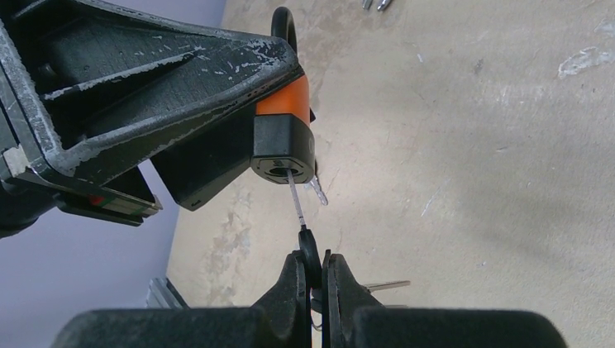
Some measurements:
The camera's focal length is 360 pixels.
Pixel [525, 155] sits 8.6 inches from the camera.
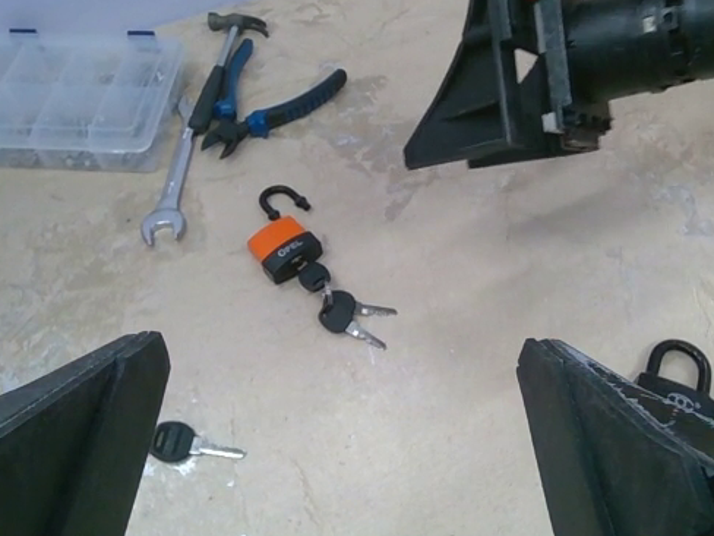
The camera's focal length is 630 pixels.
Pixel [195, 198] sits 21.1 inches from the camera.
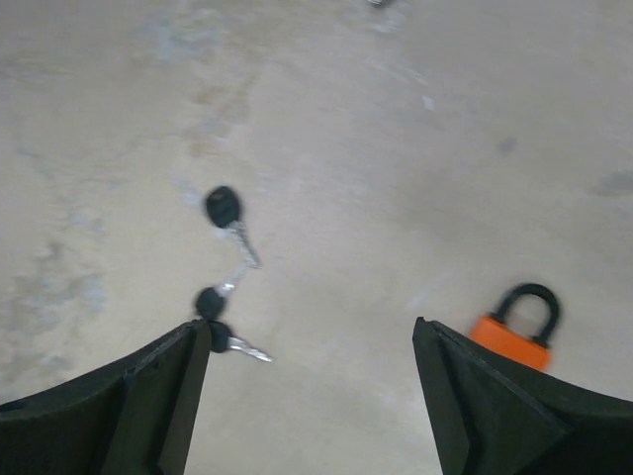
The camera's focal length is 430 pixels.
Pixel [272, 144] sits 11.7 inches from the camera.
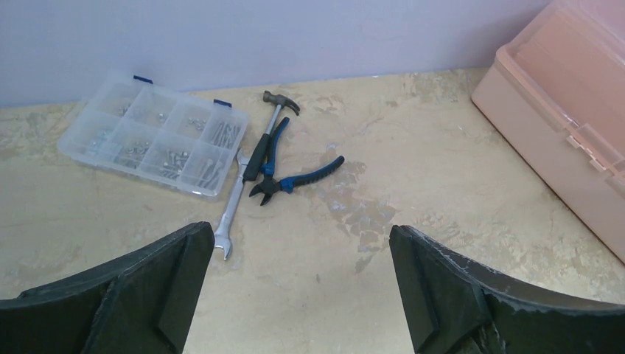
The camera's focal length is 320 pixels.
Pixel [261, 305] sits 15.0 inches from the camera.
